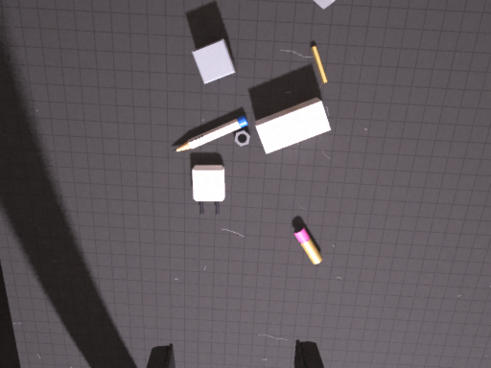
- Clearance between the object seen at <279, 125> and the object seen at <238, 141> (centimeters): 1.1
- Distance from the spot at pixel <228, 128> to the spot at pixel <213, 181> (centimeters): 6.3
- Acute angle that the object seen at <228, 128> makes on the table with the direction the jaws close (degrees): 23
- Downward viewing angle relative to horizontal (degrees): 71
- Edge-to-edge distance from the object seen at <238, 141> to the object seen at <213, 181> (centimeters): 3.3
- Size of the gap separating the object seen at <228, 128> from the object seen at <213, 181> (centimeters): 2.1
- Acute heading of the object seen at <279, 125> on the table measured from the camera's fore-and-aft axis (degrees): 65
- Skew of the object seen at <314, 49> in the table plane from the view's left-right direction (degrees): 68
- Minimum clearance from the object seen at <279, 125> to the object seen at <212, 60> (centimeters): 5.8
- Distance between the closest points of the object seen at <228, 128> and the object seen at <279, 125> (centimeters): 0.9
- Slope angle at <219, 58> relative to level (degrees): 0
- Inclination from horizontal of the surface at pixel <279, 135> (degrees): 0
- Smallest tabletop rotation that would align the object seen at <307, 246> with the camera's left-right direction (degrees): 59
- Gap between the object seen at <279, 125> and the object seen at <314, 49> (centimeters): 1.6
